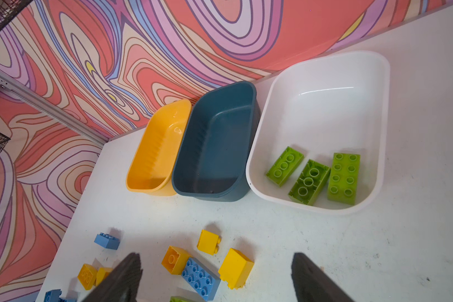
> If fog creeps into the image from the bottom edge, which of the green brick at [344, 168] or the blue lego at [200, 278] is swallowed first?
the blue lego
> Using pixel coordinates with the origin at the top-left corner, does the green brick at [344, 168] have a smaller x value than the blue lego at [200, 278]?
no
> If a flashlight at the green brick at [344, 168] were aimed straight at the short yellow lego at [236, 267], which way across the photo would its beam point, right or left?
left
